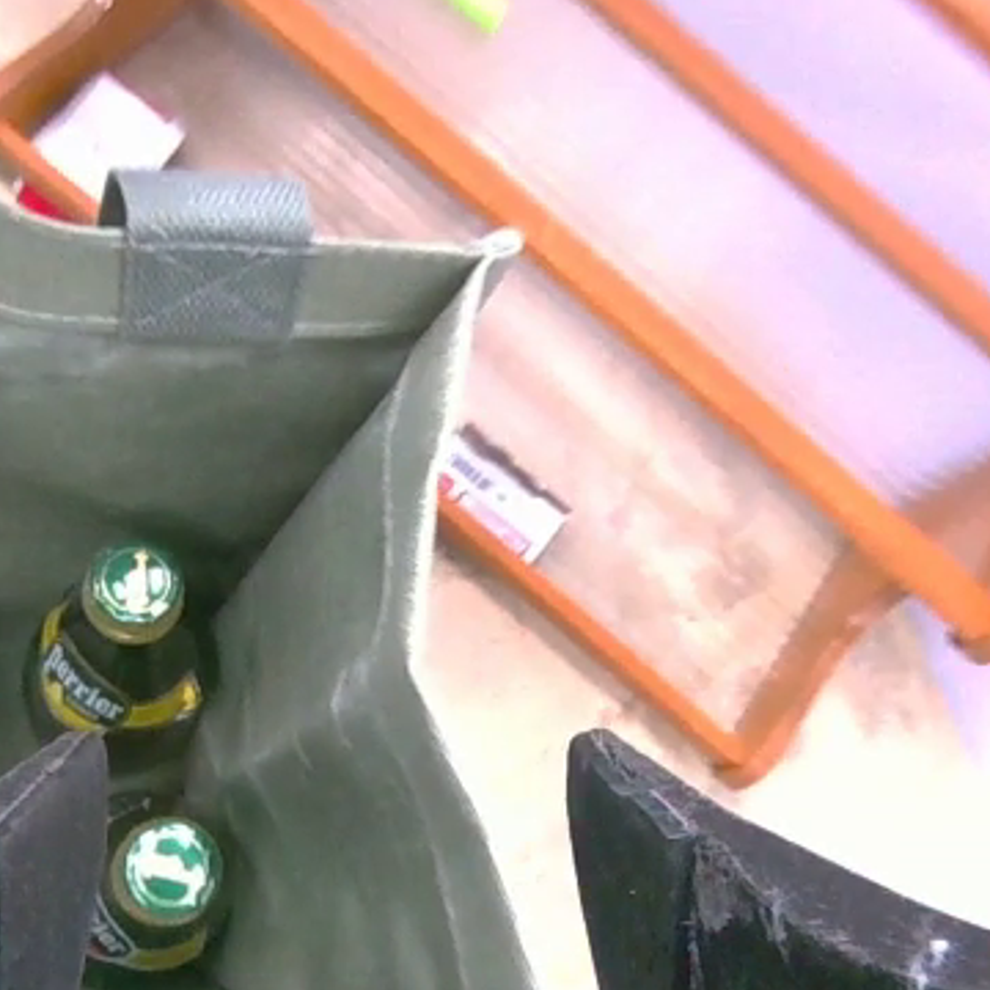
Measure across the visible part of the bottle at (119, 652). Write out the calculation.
Physical size ≈ 5.8 cm
Endpoints: (47, 616), (201, 694)
Size in pixels = √((201 - 47)² + (694 - 616)²) = 173 px
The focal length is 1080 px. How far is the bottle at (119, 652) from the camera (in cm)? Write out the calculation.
Distance from the camera = focal length × physical size / size in pixels = 1080 × 5.8 / 173 = 36.2 cm
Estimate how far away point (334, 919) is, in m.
0.296
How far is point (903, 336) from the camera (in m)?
0.527
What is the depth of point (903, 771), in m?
0.576
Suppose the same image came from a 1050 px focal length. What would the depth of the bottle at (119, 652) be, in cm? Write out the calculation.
Distance from the camera = focal length × physical size / size in pixels = 1050 × 5.8 / 173 = 35.2 cm
